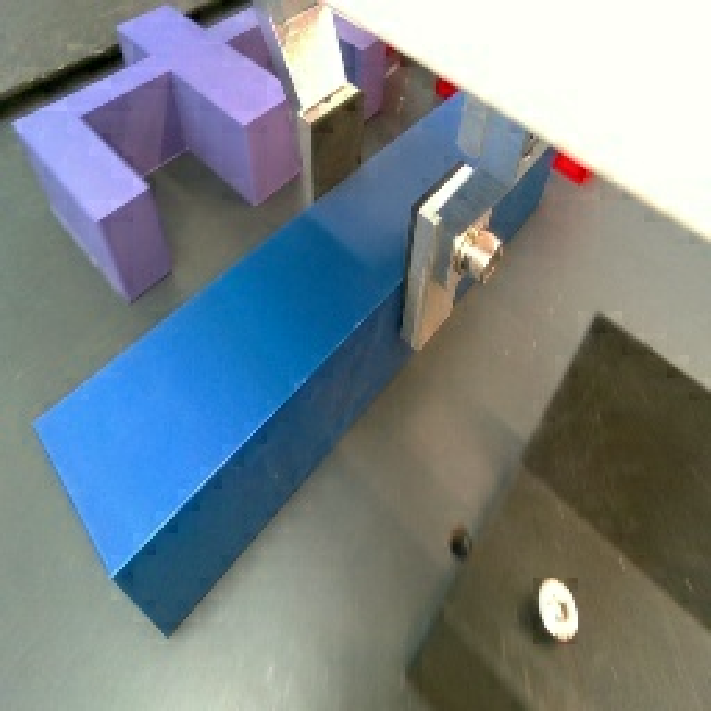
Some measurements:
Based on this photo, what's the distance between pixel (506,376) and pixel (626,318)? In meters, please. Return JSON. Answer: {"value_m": 0.059}
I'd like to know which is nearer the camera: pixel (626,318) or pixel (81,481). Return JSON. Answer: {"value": "pixel (81,481)"}
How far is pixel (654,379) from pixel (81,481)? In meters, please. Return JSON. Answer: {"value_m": 0.146}
